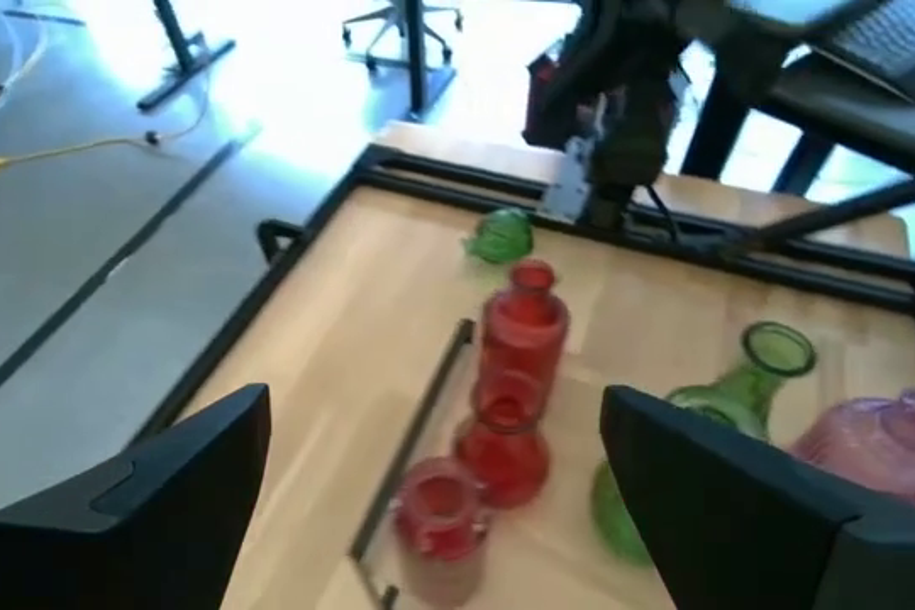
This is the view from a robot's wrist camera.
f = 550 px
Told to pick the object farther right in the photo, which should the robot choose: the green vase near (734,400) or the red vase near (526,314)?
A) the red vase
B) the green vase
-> B)
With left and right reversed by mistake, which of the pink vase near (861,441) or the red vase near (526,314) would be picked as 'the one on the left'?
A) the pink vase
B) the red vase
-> A)
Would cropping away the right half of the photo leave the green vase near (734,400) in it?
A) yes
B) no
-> B)
